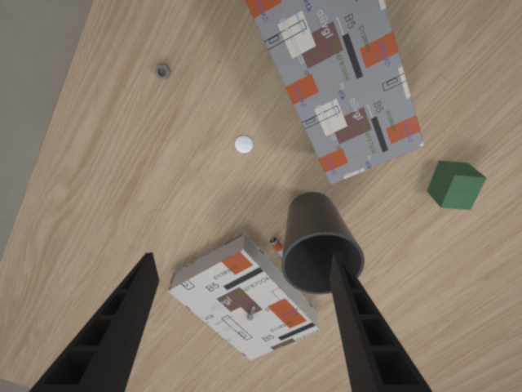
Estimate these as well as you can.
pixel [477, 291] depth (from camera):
0.46 metres
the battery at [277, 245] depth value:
0.41 metres
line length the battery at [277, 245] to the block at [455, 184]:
0.21 metres
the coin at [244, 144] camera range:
0.35 metres
